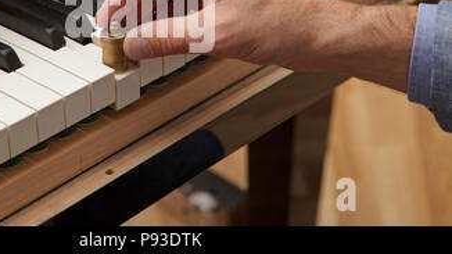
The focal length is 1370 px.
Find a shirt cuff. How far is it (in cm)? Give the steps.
Location: (422, 54)
Endpoints: (419, 103), (427, 4)
Span in the image = sqrt((427 - 419)^2 + (103 - 4)^2) = 99 px
Actual span ≈ 7.2 cm
Distance = focal length * actual span / span in the image = 1370 * 7.2 / 99 = 99.6 cm
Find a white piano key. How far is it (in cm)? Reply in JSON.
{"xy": [49, 56], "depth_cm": 96.0}
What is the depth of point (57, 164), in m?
0.930
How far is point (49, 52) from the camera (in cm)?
96.6
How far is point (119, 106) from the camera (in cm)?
95.7
